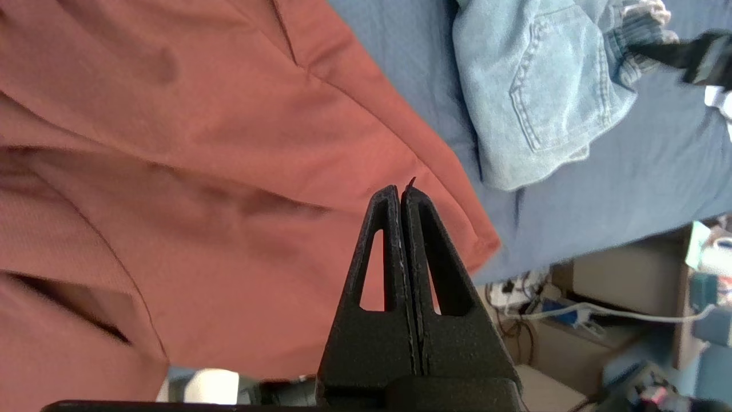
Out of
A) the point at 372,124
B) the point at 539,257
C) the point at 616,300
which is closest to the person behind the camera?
the point at 372,124

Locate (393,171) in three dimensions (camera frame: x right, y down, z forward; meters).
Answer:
(0.021, -0.032, 0.311)

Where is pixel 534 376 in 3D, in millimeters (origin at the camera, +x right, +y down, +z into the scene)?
(704, 702, 1578)

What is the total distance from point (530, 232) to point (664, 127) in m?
0.414

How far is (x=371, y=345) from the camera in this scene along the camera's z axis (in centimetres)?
7.3

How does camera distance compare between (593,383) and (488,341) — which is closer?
(488,341)

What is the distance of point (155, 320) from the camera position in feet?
0.699

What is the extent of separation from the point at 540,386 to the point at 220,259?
1.635 metres

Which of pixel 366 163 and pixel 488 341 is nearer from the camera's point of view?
pixel 488 341

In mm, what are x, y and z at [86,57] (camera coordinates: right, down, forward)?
(-150, -81, 197)

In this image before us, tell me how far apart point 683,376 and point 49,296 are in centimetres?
174.4

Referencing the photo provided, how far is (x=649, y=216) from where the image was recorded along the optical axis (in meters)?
0.739

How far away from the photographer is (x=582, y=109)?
39.0cm

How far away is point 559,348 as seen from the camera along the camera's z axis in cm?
153.8

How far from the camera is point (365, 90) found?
0.298 m

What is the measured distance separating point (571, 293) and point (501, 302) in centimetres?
30.2

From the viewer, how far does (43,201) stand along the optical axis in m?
0.185

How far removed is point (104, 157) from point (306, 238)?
0.148 meters

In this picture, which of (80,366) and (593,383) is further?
(593,383)

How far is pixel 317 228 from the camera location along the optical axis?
312mm

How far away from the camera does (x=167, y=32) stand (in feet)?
0.729

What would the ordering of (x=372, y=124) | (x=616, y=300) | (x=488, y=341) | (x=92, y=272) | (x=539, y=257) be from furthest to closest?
(x=616, y=300), (x=539, y=257), (x=372, y=124), (x=92, y=272), (x=488, y=341)

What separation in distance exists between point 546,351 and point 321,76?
167.9cm
